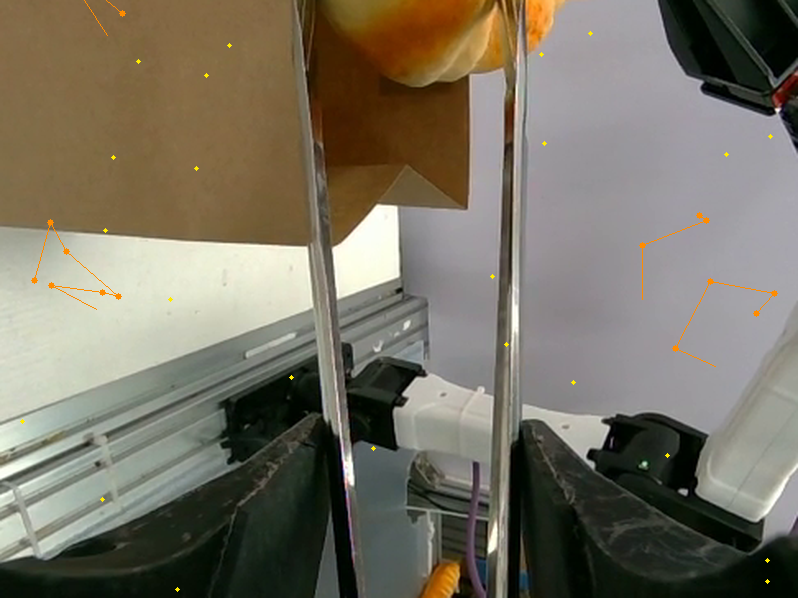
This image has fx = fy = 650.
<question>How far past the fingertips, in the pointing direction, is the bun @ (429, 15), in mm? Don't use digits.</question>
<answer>ninety-seven millimetres</answer>
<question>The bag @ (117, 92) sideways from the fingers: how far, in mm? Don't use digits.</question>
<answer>left by one hundred two millimetres</answer>
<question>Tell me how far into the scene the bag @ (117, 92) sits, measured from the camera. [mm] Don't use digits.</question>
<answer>two hundred seven millimetres</answer>
